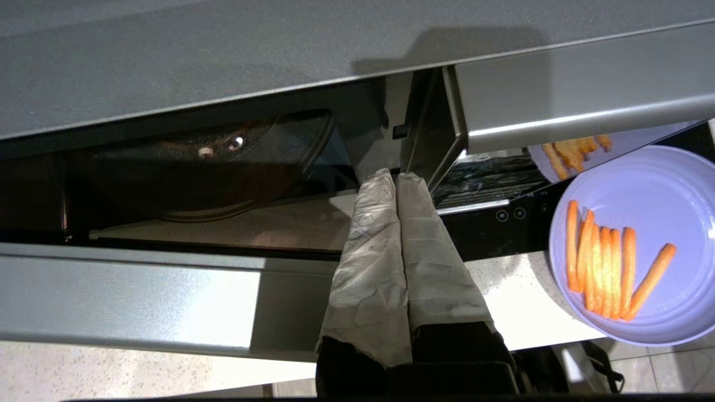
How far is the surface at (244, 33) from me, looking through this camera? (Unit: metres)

0.140 metres

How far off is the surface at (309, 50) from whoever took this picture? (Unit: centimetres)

13.8 centimetres

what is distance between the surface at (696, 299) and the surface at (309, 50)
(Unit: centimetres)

46.3 centimetres

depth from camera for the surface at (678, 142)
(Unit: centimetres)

40.1 centimetres

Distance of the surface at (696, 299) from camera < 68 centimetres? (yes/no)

yes

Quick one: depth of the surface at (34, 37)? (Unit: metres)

0.143 metres

